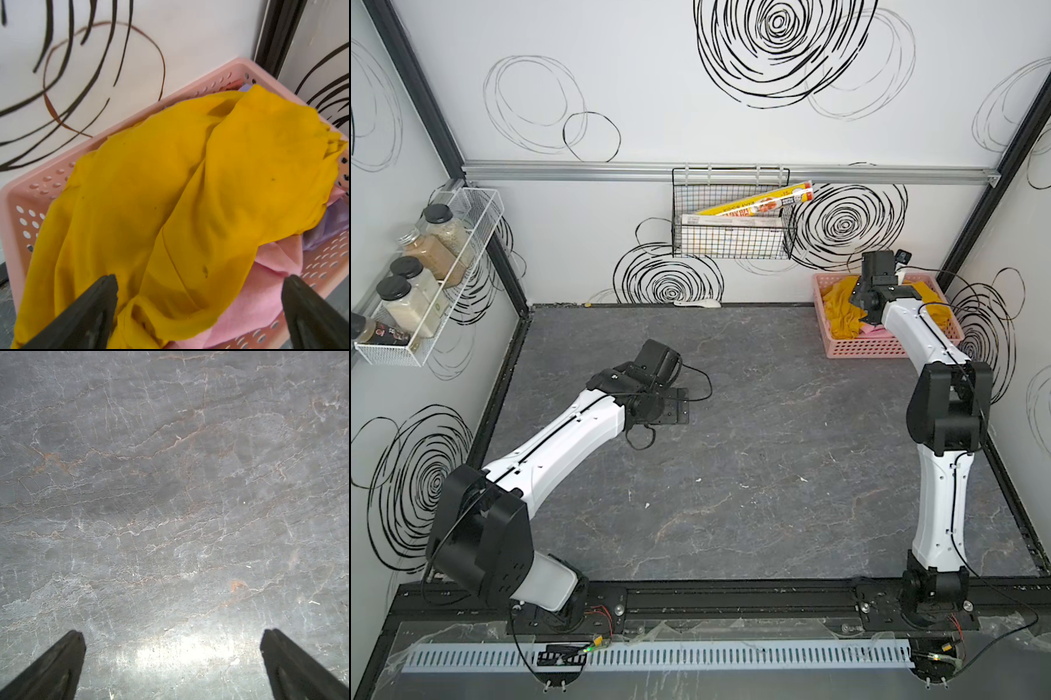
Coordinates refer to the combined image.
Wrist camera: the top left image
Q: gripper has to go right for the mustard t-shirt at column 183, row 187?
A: No.
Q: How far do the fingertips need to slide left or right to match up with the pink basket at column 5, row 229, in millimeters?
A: Left: 185 mm.
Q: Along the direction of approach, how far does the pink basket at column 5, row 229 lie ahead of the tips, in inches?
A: 3.1 in.
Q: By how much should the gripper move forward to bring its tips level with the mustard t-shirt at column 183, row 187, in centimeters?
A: 6.9 cm.
